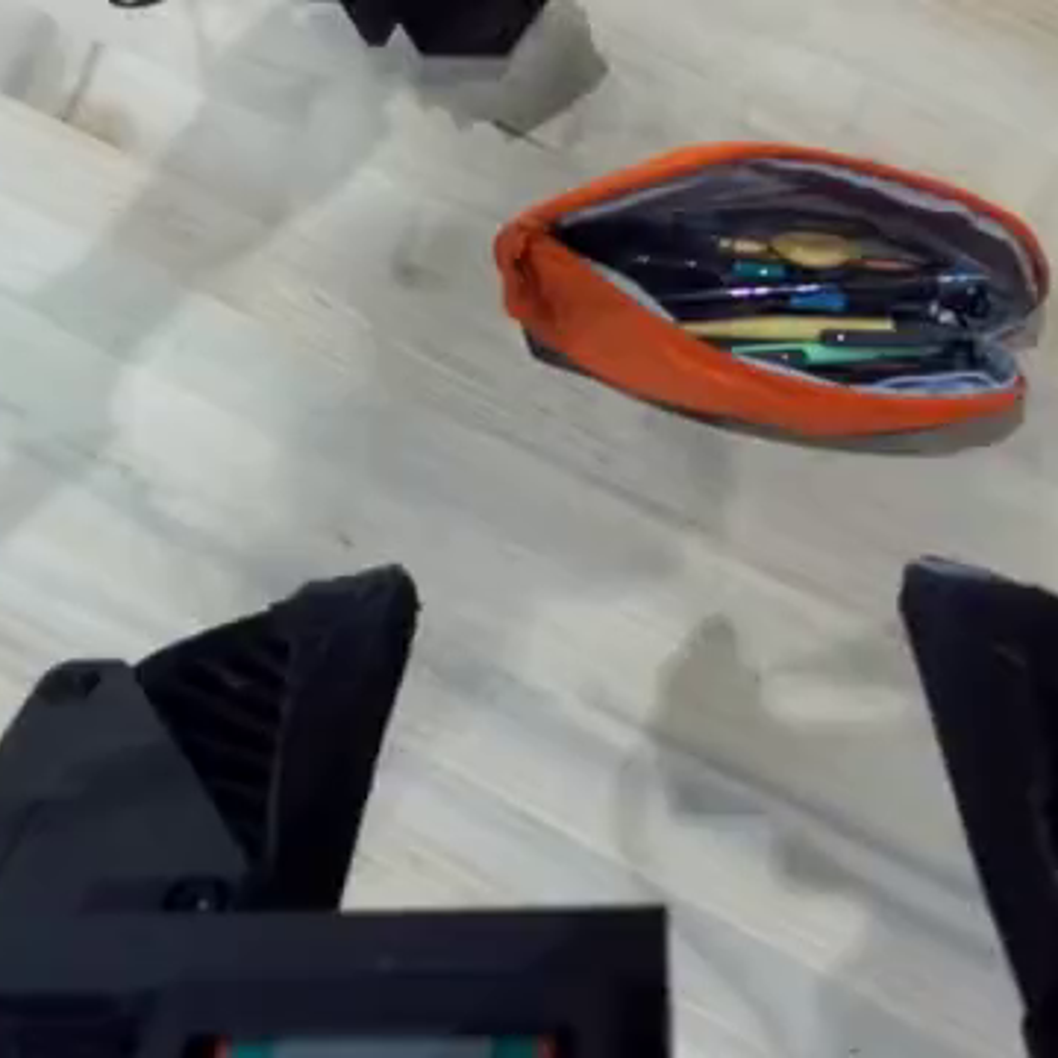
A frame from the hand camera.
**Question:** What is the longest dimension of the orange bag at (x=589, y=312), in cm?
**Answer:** I make the orange bag at (x=589, y=312) about 24 centimeters.

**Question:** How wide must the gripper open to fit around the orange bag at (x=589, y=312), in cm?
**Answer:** Best guess: 11 centimeters.

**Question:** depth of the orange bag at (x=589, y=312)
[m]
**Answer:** That's 0.43 meters.

